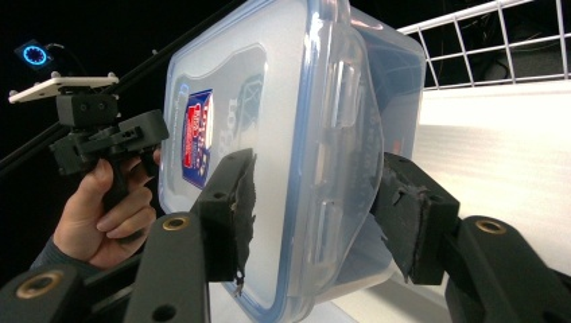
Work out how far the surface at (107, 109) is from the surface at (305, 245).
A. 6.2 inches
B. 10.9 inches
B.
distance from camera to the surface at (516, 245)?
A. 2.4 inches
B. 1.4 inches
A.
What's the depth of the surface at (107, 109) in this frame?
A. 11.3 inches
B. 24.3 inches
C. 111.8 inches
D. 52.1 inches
A.
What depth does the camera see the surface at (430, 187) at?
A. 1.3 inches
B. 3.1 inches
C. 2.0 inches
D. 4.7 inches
B.
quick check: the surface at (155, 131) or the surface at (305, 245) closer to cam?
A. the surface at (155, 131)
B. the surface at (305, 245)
B.
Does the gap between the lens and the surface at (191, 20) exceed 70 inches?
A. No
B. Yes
A.
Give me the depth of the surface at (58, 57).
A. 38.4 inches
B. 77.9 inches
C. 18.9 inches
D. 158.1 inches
A.
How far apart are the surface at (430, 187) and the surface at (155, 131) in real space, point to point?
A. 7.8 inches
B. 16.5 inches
A.
